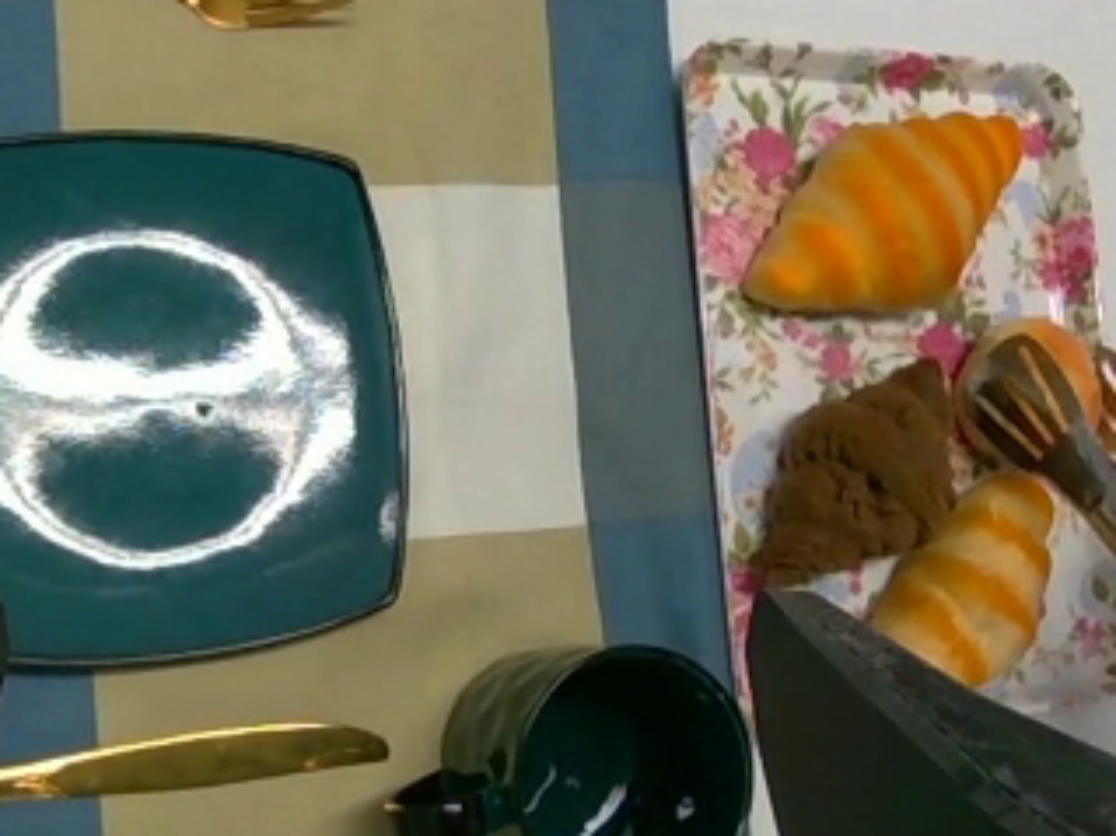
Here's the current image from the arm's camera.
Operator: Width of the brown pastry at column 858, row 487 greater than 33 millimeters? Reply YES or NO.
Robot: YES
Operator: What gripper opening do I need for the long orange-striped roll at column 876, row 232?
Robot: roughly 75 millimeters
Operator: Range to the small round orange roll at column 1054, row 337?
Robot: roughly 597 millimeters
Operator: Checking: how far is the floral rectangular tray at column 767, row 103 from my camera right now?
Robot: roughly 596 millimeters
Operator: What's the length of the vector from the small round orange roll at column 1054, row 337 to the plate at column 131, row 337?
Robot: roughly 397 millimeters
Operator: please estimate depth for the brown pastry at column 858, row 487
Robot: roughly 559 millimeters
